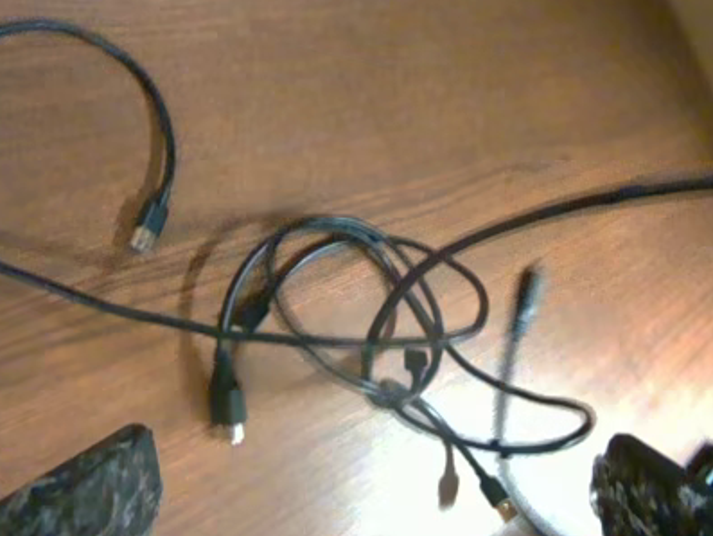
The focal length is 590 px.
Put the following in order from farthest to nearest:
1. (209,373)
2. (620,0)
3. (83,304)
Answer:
(620,0)
(209,373)
(83,304)

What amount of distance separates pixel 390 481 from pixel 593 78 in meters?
0.493

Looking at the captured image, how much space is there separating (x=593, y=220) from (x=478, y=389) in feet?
0.770

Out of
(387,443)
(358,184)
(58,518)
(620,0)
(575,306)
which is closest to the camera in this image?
(58,518)

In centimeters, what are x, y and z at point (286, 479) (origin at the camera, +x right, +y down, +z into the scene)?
(-4.2, 12.7, 35.7)

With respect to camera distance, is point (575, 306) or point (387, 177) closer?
point (387, 177)

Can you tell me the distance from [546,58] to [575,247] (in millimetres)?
208

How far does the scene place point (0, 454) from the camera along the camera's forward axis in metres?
0.294

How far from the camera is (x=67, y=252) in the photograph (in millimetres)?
331

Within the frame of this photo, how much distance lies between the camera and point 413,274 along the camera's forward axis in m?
0.439

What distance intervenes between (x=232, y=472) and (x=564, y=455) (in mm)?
275

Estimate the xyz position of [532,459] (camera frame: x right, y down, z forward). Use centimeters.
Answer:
(13.8, 15.0, 45.3)

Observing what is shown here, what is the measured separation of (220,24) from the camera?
415mm

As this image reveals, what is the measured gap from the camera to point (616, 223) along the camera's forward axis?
58.3 cm

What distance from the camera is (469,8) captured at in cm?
55.5

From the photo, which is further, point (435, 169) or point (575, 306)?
point (575, 306)

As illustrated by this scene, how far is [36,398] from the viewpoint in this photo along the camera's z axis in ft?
1.006

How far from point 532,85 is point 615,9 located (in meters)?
0.235

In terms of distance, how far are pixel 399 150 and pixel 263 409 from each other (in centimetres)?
22.8

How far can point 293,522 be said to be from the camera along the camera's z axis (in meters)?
0.352

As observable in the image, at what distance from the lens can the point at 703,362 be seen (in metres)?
0.598

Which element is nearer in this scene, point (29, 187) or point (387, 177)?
point (29, 187)

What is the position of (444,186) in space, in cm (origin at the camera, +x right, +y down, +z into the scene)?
(7.3, -6.8, 47.9)
